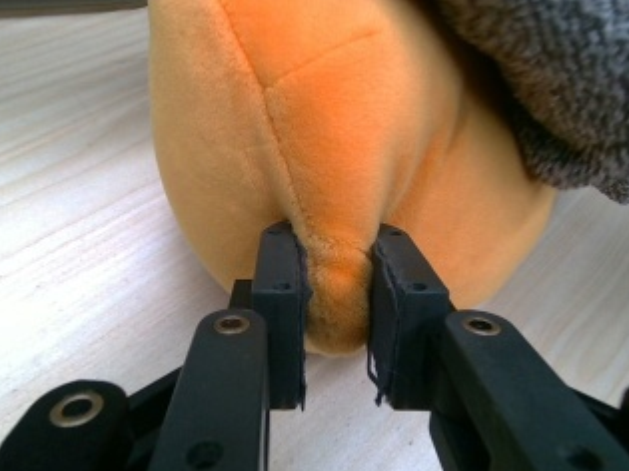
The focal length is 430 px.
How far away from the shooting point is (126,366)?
0.135 meters

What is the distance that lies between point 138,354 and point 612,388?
17.9 cm

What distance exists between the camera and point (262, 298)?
0.074 meters

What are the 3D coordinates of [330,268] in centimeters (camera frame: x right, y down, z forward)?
(0.3, 0.7, 9.3)

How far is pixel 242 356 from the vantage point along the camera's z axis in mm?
62

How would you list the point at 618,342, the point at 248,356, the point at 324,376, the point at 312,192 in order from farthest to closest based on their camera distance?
the point at 618,342 → the point at 324,376 → the point at 312,192 → the point at 248,356

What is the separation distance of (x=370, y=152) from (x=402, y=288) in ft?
0.106

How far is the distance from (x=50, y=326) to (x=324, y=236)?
0.331ft

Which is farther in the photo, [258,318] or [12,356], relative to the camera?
[12,356]

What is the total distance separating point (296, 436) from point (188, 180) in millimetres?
88

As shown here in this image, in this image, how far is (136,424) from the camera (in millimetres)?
60

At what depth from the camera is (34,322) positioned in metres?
0.135

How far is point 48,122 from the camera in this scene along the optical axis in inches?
6.88

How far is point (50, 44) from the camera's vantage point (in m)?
0.197

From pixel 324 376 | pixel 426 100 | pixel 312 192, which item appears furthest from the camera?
pixel 324 376

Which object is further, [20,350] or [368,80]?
[20,350]

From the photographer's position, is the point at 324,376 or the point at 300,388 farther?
the point at 324,376

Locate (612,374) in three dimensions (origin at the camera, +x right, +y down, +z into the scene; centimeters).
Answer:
(11.9, 5.6, 17.7)

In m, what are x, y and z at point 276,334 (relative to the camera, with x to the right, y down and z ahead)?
(-0.007, 0.017, 0.076)

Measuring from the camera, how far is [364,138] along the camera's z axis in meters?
0.098

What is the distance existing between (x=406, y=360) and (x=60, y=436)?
5.4 cm

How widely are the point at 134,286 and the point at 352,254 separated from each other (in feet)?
0.298

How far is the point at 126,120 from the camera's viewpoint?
7.28 inches
